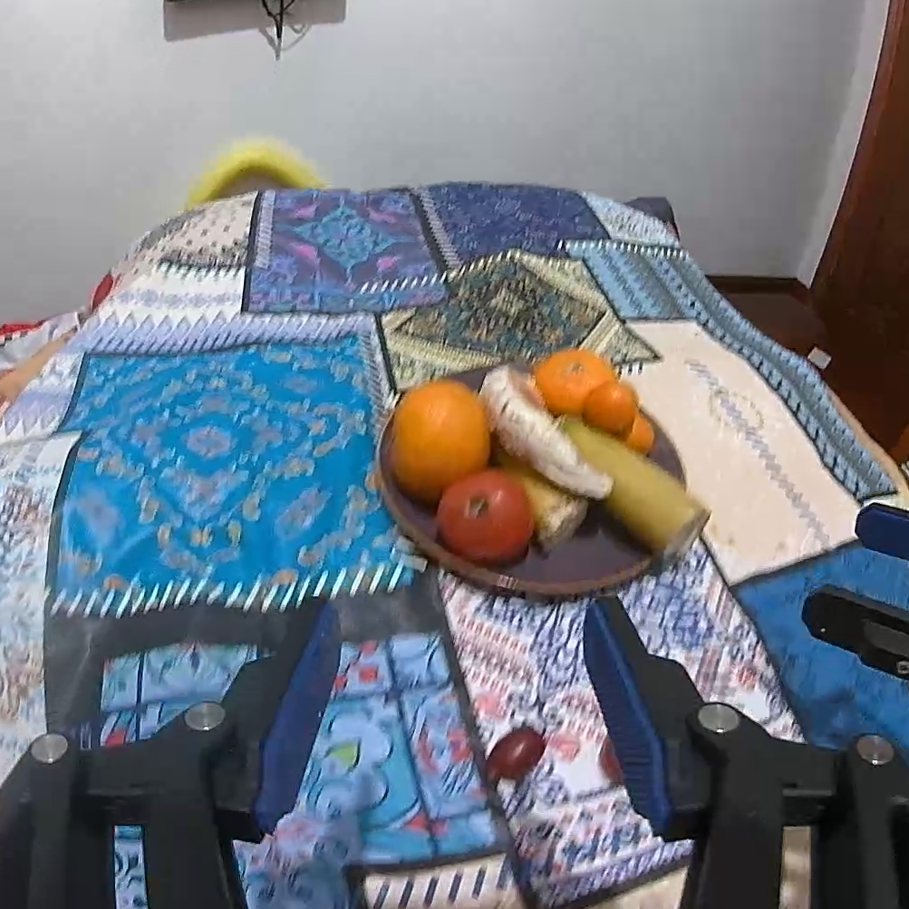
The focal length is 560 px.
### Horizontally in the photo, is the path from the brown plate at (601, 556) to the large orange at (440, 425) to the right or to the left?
Left.

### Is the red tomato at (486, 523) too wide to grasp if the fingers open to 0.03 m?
Yep.

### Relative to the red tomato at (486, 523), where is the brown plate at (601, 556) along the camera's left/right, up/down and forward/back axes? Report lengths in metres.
0.067 m to the right, 0.023 m down and 0.037 m forward.

